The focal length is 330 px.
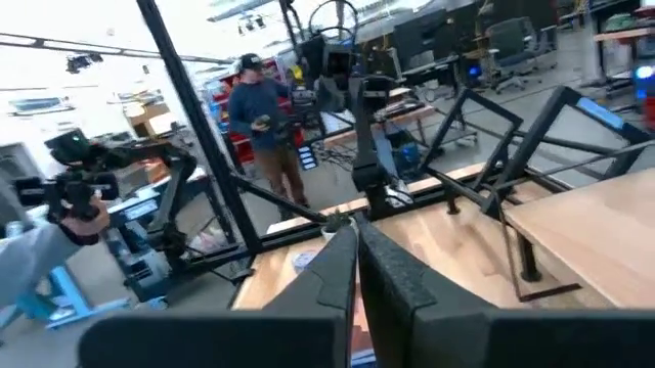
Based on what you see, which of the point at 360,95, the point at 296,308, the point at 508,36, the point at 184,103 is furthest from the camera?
the point at 508,36

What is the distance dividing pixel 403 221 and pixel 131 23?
14.099 ft

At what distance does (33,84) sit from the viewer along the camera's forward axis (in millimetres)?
3618

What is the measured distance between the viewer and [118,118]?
4.10 metres

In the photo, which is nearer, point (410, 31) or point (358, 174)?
point (358, 174)

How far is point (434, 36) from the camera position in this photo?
3.44m

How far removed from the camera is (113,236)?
7.281 ft

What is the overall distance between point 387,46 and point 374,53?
16.3 centimetres

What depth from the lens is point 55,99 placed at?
373.9 cm

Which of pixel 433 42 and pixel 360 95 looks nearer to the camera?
pixel 360 95

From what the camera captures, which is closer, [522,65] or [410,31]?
[410,31]

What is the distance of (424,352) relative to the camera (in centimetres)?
5.1

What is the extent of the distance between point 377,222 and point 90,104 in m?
4.41

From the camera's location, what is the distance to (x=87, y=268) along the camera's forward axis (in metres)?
2.93

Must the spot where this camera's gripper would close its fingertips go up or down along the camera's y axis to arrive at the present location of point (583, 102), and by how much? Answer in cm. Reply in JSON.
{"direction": "up", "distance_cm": 12.6}

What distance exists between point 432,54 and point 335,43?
328.5 cm

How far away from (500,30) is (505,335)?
17.503 feet

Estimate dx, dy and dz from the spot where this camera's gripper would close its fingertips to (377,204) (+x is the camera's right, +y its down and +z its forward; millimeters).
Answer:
(122, 36, 747)

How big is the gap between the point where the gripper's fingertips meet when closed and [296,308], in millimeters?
54

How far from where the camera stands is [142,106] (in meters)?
4.13

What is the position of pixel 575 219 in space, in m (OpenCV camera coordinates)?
(0.279, 0.040, 0.367)

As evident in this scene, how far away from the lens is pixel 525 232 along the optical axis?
0.38 m

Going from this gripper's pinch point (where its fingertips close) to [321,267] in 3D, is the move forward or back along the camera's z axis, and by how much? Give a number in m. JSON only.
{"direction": "back", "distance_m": 0.036}

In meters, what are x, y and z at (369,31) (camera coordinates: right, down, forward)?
(0.507, -1.744, 3.776)

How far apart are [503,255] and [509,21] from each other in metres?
4.89

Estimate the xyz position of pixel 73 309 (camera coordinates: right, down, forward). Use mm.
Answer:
(-1997, 995, 2600)

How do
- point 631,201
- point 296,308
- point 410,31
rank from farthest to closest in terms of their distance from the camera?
1. point 410,31
2. point 631,201
3. point 296,308
